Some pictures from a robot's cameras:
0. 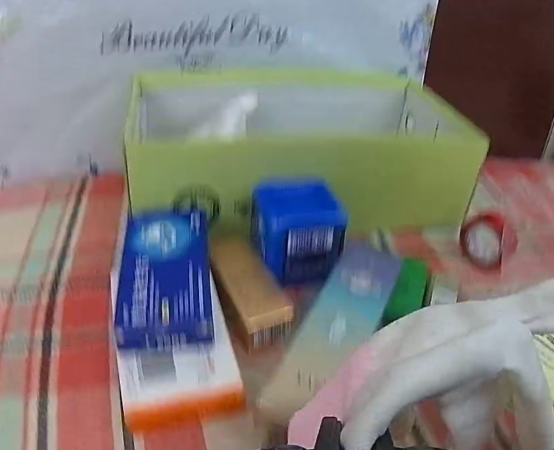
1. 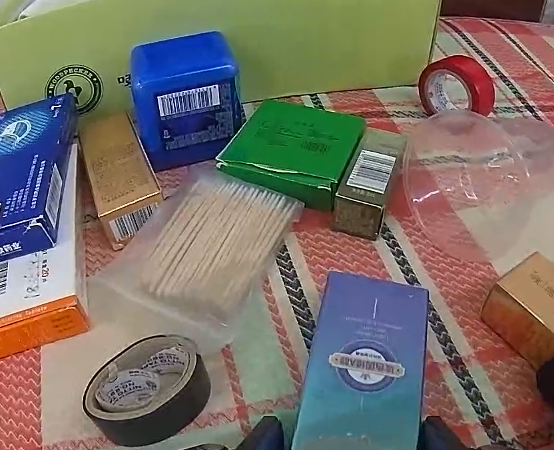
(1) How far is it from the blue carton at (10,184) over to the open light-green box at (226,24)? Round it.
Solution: The distance is about 6 inches.
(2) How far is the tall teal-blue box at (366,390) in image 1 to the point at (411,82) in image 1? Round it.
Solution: I'd say 10 inches.
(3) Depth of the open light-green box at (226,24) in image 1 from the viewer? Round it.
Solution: It's 11 inches away.
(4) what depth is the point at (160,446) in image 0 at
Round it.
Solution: Estimated at 9 inches.
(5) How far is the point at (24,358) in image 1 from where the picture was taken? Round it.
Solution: Approximately 7 inches.
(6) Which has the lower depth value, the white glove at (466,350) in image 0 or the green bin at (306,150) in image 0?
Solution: The white glove is nearer the lens.
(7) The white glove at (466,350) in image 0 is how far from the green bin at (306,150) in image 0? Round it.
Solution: That's roughly 10 inches.
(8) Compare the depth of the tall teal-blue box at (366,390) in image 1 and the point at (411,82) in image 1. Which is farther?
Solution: the point at (411,82) in image 1
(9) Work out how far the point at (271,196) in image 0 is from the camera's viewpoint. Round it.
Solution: It's roughly 13 inches from the lens.
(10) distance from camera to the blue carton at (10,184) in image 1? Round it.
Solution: About 8 inches.
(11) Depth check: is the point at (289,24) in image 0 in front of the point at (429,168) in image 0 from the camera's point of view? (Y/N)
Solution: N
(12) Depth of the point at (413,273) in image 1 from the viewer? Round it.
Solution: 8 inches.
